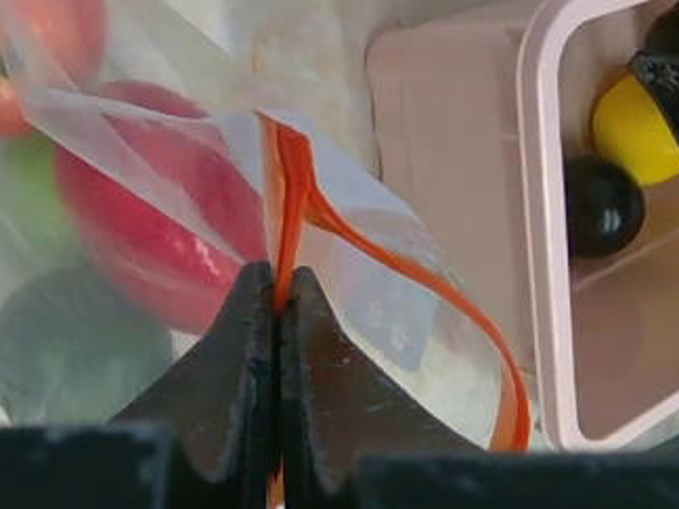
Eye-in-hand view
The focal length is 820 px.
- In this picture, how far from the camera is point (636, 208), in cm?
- I'd say 50.5 centimeters.
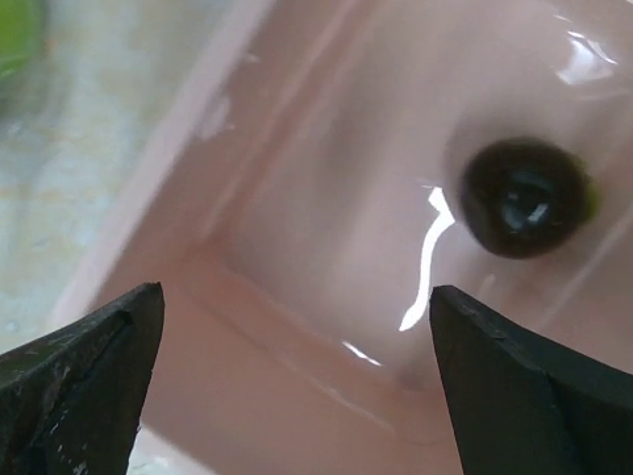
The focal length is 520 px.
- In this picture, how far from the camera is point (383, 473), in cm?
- I'd say 28.2 centimeters.
